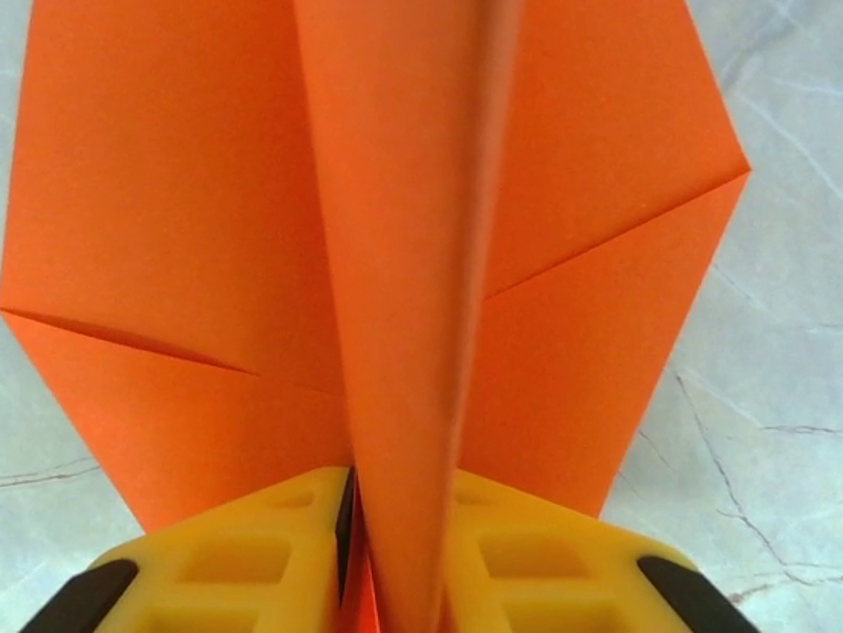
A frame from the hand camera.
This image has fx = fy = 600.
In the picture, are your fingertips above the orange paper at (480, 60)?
No.
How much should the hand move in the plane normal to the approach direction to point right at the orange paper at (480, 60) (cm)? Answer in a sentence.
Move the gripper 1.2 centimeters to the right and 6.2 centimeters up.
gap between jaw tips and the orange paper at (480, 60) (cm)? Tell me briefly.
Around 6.5 centimeters, I'd say.
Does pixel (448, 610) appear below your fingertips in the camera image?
Yes.
